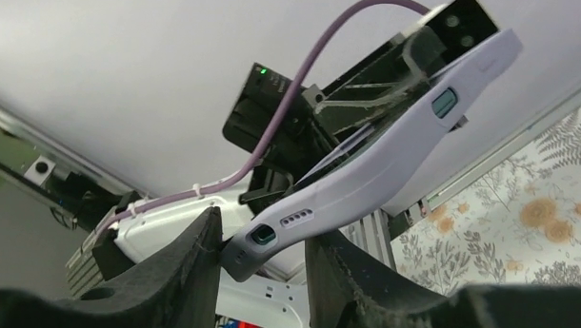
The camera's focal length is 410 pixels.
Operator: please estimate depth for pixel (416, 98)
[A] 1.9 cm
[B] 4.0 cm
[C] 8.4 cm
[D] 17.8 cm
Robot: D
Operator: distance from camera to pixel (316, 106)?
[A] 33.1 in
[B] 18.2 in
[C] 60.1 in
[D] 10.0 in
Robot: D
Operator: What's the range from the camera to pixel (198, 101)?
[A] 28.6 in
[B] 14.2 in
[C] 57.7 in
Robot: A
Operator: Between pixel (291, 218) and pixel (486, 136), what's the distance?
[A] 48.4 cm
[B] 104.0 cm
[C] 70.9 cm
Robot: C
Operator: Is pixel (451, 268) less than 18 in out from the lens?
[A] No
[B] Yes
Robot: A
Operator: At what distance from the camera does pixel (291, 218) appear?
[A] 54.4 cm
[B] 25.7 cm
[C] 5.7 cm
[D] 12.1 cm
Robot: D
